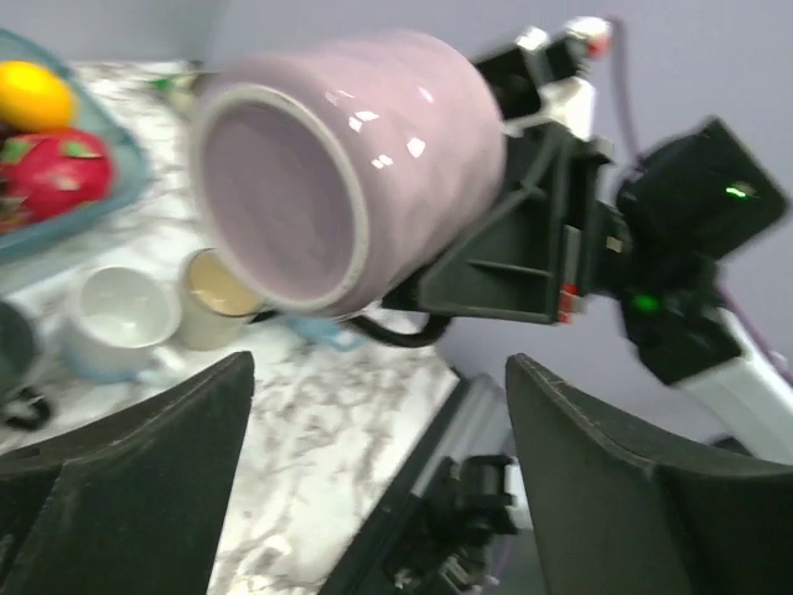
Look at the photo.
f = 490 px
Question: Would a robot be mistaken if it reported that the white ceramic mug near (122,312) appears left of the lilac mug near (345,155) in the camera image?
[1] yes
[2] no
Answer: 2

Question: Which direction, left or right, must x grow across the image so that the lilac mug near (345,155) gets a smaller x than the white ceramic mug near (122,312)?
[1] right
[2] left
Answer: 2

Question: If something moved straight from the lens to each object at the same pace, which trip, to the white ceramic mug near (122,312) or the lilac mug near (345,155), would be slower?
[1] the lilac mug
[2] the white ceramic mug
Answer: 2

